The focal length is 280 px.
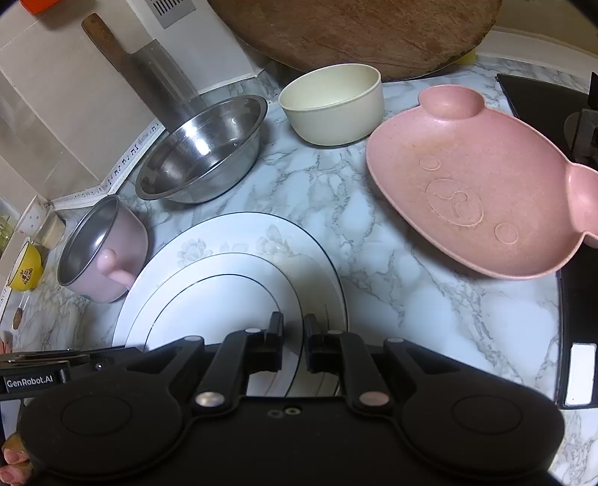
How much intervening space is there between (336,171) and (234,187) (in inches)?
4.72

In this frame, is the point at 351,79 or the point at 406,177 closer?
the point at 406,177

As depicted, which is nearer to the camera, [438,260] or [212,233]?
[438,260]

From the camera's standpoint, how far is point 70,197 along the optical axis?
0.438m

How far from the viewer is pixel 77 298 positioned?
339 mm

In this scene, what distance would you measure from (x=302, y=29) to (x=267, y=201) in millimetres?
248

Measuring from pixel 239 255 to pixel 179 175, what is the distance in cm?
23.3

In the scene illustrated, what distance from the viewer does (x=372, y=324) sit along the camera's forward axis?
6.83 inches

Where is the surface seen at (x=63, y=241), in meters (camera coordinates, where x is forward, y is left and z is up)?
(0.512, 0.572, 0.027)

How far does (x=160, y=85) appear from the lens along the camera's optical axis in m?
0.357

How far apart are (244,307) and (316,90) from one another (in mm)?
273

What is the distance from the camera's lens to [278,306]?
0.170 metres

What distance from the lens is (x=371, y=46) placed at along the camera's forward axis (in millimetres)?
284

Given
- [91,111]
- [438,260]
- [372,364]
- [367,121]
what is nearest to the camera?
[372,364]

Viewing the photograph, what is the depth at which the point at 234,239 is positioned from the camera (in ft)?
0.693

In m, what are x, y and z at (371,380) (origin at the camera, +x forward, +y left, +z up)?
(0.064, -0.020, -0.033)

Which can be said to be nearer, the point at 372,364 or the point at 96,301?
the point at 372,364

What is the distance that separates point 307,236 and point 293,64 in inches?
12.24

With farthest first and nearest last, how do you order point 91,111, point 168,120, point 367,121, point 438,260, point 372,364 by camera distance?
point 168,120 → point 91,111 → point 367,121 → point 438,260 → point 372,364

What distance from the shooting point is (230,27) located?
11.43 inches

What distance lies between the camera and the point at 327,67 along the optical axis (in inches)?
11.21

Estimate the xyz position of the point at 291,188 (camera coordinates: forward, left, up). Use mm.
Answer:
(273, 2, 63)

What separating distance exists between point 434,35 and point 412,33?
0.030m
